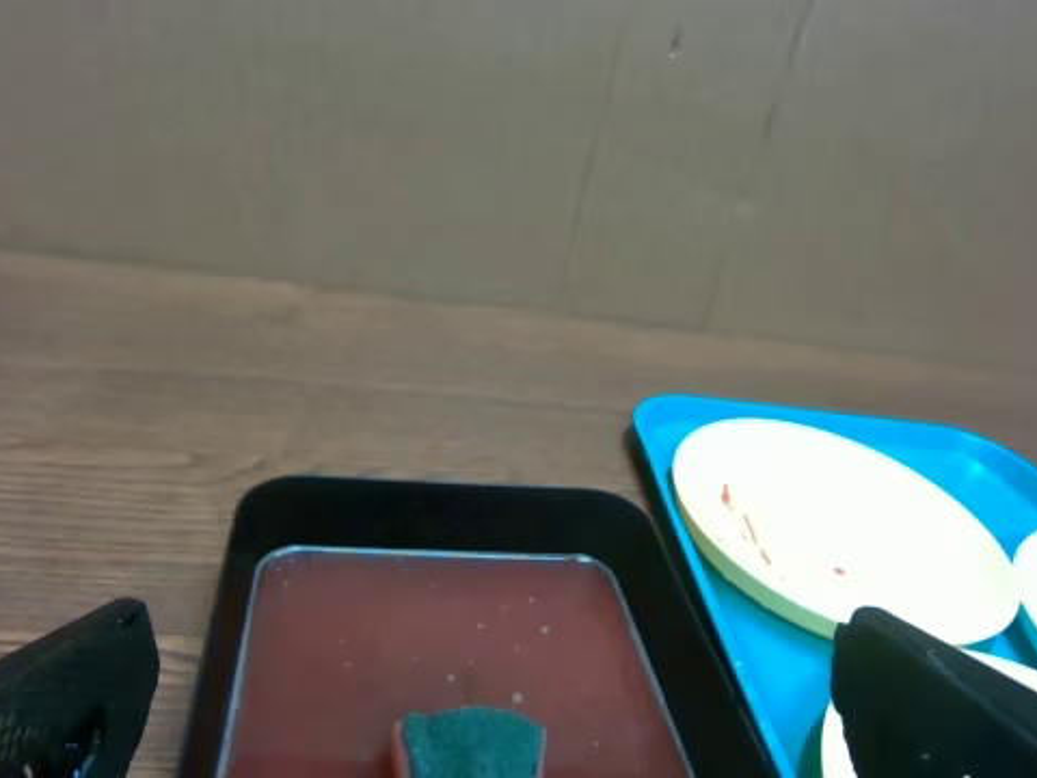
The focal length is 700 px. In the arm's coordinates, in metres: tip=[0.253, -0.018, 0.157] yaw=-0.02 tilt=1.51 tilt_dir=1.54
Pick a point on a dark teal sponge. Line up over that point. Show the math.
Dark teal sponge: at (467, 742)
Where the gripper would land: below the picture
Error right in the picture ≈ 0.016 m
Error up in the picture ≈ 0.077 m
Picture right, in the arm's axes = (cos(yaw), sin(yaw)) = (cos(-0.02), sin(-0.02)) = (1.000, -0.020)
Picture up, in the arm's axes = (-sin(yaw), cos(yaw)) = (0.020, 1.000)
Move = error right × picture right + error up × picture up = 0.016 × (1.000, -0.020) + 0.077 × (0.020, 1.000) = (0.018, 0.077) m
Goal = tip + move = (0.253, -0.018) + (0.018, 0.077) = (0.271, 0.059) m
Length of the move = √(0.018² + 0.077²) = 0.079 m
Lined up before the move (within 0.02 m)? 0.079 ≥ 0.02, so no
